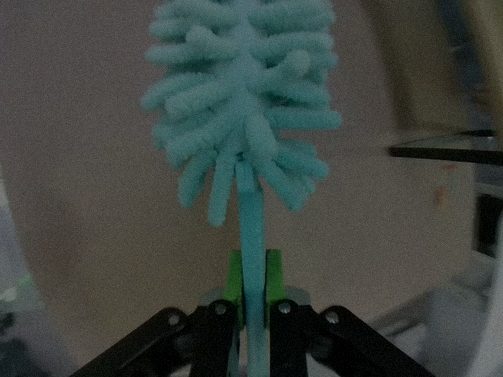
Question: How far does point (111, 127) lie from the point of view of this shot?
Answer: About 24cm from the camera.

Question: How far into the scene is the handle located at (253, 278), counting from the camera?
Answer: The handle located at (253, 278) sits about 12cm away.

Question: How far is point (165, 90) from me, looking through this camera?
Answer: Approximately 10cm.

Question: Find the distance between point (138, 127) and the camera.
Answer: It's 25cm away.

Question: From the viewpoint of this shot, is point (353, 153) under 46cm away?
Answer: Yes.

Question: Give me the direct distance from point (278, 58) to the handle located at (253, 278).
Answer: About 9cm apart.

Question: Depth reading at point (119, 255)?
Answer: Around 26cm.

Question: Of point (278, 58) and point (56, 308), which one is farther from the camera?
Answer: Point (56, 308) is the farther one.

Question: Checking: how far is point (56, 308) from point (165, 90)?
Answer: I get 29cm.

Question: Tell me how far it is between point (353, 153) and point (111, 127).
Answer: 25cm

